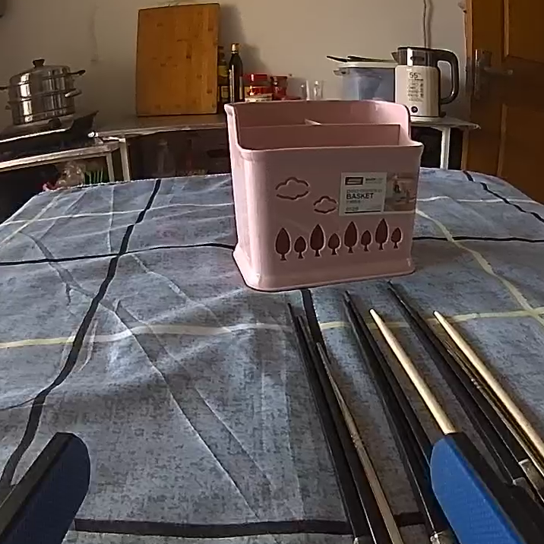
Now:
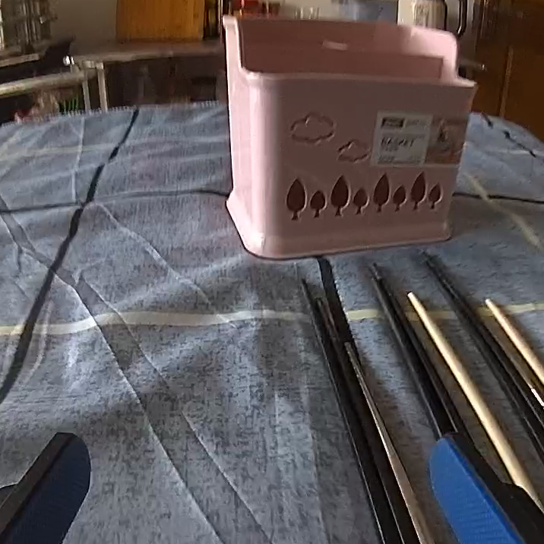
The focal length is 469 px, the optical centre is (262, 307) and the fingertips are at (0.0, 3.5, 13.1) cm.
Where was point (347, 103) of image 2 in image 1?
[317, 167]
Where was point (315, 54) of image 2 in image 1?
[295, 130]
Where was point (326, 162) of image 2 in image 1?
[304, 215]
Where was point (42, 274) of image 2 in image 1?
[88, 303]
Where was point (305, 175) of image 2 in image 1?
[288, 225]
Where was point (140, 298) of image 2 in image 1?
[165, 317]
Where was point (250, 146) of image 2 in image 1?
[247, 206]
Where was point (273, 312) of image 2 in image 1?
[264, 324]
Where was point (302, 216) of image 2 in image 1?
[288, 257]
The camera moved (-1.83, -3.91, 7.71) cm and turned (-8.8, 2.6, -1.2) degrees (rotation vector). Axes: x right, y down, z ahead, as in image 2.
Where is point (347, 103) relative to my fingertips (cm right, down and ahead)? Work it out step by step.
Same point in image 1: (317, 167)
Lens distortion: too large to triangulate
Depth ≈ 23.6 cm
Right of the camera ≈ 4.7 cm
Down from the camera ≈ -11.2 cm
Offset = (right, down, depth) − fingertips = (4.7, -11.2, 23.6) − (0.0, 3.5, 13.1) = (4.7, -14.7, 10.5) cm
If I closed now, would that point be between the fingertips? no
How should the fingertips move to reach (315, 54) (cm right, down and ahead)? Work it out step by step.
Same point in image 1: (295, 130)
Lens distortion: too large to triangulate
Depth ≈ 25.8 cm
Right of the camera ≈ 3.3 cm
Down from the camera ≈ -15.7 cm
Offset = (right, down, depth) − fingertips = (3.3, -15.7, 25.8) − (0.0, 3.5, 13.1) = (3.3, -19.2, 12.7) cm
If I closed now, would that point be between the fingertips? no
